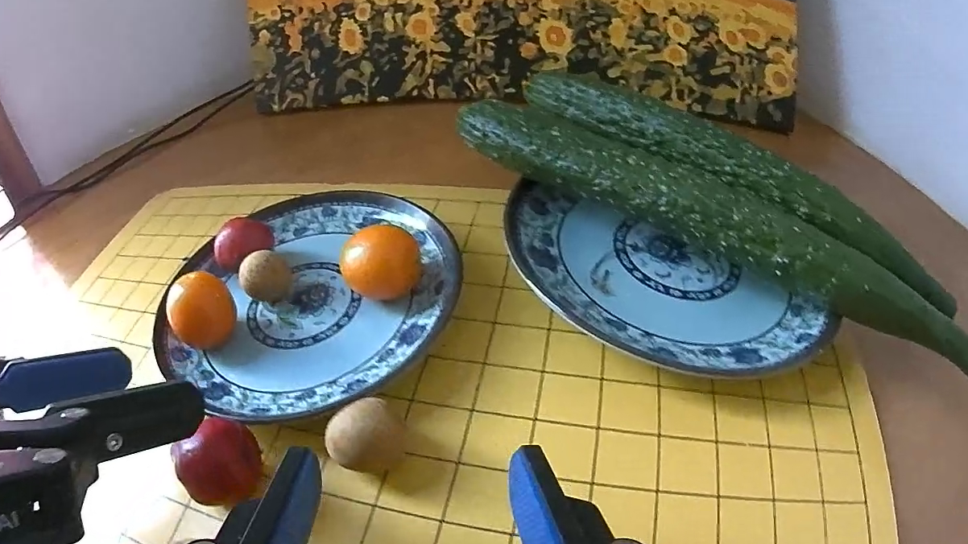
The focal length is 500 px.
- width of the big orange @ (382, 257): 1.4 inches.
- point-to-point distance the big orange @ (382, 257)–the fruit plate @ (306, 354): 2.1 inches.
